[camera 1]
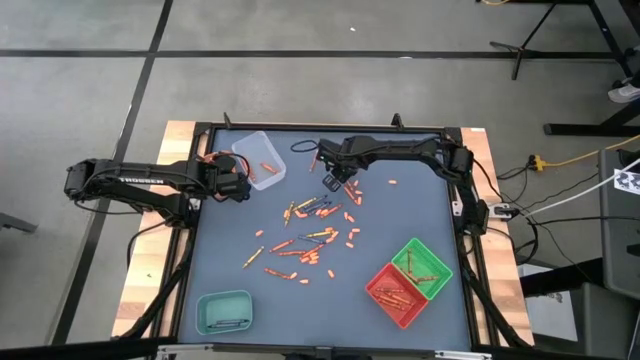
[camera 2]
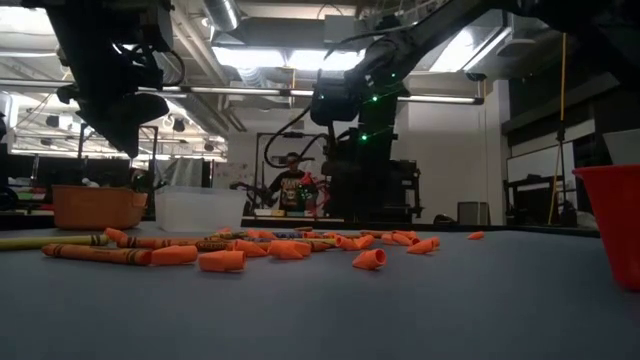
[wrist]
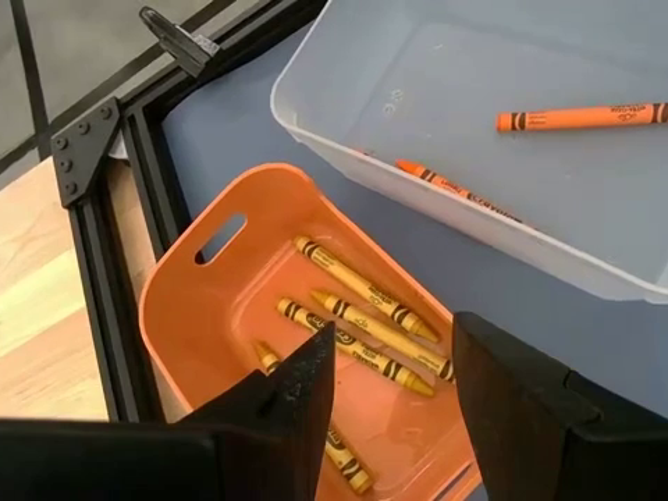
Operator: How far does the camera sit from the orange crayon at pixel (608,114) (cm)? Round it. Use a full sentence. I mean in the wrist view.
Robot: From the lens, the orange crayon at pixel (608,114) is about 21 cm away.
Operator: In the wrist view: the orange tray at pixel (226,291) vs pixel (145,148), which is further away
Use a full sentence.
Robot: Between pixel (145,148) and the orange tray at pixel (226,291), the one that lies farther from the camera is pixel (145,148).
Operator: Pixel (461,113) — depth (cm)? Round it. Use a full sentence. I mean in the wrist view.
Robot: The depth of pixel (461,113) is 24 cm.
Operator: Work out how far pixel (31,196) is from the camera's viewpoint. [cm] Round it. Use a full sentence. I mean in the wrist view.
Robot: The distance between the lens and pixel (31,196) is 35 cm.
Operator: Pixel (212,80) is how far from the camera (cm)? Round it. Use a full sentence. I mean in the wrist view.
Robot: The distance between the lens and pixel (212,80) is 31 cm.
